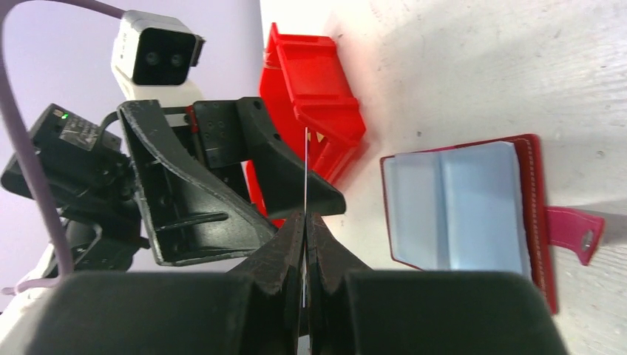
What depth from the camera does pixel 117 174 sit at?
0.25 m

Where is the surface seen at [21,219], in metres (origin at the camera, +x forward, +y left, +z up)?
(0.640, 0.584, -0.085)

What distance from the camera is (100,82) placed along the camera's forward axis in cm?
68.3

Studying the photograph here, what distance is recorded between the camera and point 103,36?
0.68 meters

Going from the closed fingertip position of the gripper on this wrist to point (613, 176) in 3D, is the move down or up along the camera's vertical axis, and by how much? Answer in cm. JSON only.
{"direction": "up", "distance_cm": 1.9}

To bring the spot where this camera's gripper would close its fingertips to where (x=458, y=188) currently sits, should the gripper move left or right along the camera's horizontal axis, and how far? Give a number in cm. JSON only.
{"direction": "right", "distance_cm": 10.7}

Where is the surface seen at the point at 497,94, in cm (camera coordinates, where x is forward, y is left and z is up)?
(19.9, -11.7, 5.2)

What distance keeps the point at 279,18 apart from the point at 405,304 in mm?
666

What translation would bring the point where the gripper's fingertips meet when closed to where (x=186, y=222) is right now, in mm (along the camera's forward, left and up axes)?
(42, 71, -9)

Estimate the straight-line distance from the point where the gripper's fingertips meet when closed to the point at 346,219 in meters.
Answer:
0.28

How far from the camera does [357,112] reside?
1.182ft

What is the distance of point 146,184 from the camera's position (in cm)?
18.8

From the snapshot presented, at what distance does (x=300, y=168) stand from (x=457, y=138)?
0.12 meters

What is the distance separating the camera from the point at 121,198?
10.54 inches

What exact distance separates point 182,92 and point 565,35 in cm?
24.1

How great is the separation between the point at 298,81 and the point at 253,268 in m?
0.29

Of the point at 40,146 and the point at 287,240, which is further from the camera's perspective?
the point at 40,146

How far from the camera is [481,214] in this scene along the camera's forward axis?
0.21 metres

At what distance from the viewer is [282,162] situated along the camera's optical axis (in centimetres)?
23.6

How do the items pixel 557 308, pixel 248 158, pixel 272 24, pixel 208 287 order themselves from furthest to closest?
pixel 272 24 → pixel 248 158 → pixel 557 308 → pixel 208 287

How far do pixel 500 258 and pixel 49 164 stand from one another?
30.7 centimetres

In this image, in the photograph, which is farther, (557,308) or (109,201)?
(109,201)

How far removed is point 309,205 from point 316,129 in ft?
0.39

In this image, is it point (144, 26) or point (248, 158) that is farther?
point (248, 158)

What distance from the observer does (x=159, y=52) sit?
0.22 m

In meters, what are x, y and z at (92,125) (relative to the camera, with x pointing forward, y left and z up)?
(0.245, 0.168, 0.040)

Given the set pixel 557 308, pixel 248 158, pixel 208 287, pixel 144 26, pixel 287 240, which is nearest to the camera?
pixel 208 287
